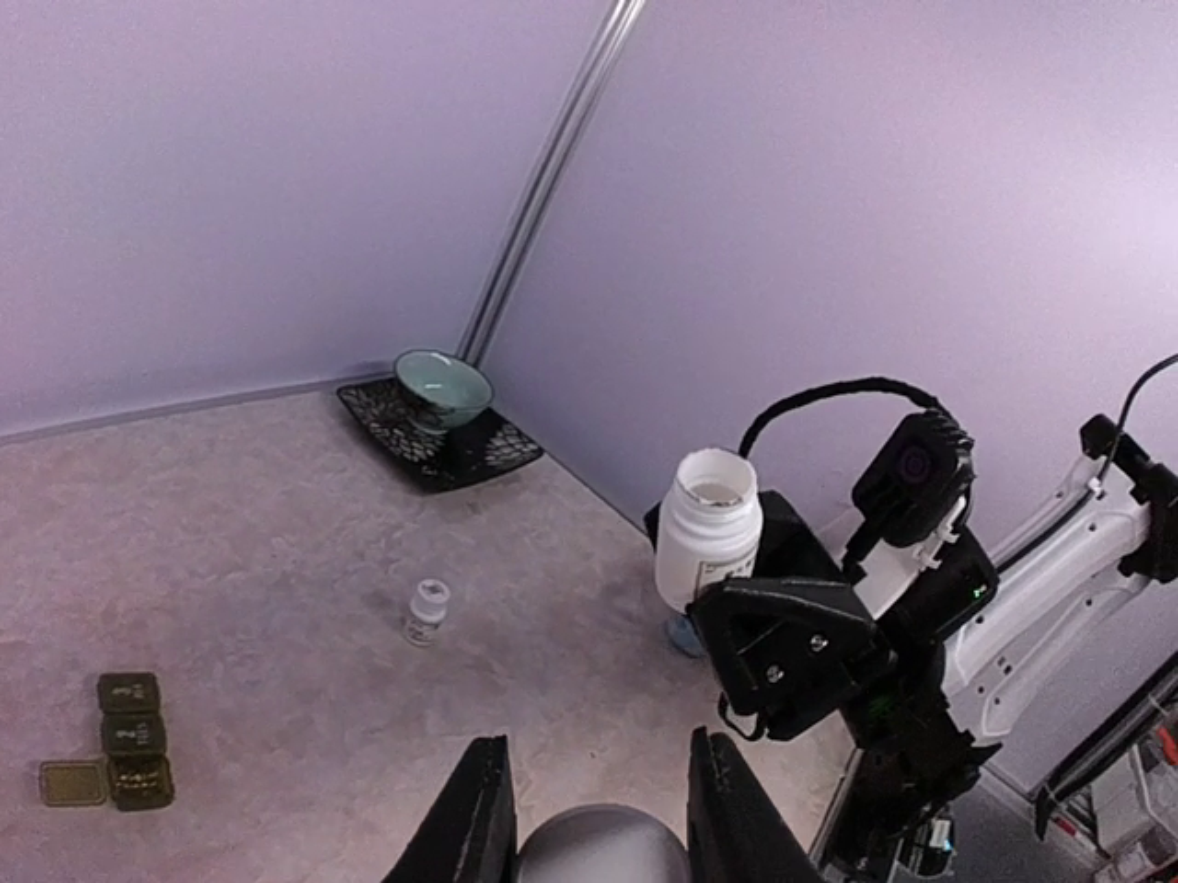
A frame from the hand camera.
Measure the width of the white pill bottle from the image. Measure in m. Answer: 0.031 m
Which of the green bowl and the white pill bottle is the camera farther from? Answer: The green bowl
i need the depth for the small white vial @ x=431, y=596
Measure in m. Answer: 0.478 m
